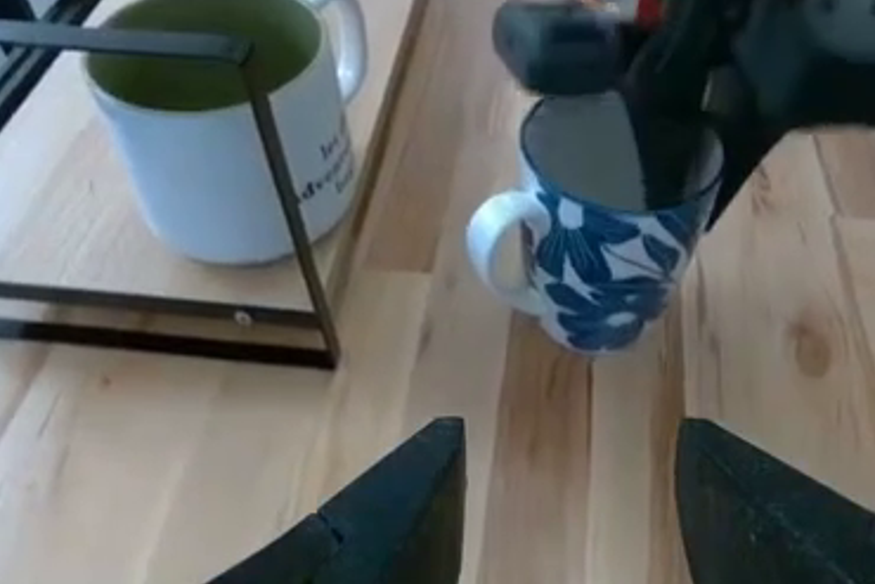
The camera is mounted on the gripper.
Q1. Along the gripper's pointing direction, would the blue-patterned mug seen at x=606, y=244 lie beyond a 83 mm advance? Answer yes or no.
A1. yes

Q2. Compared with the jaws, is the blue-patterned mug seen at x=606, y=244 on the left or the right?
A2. right

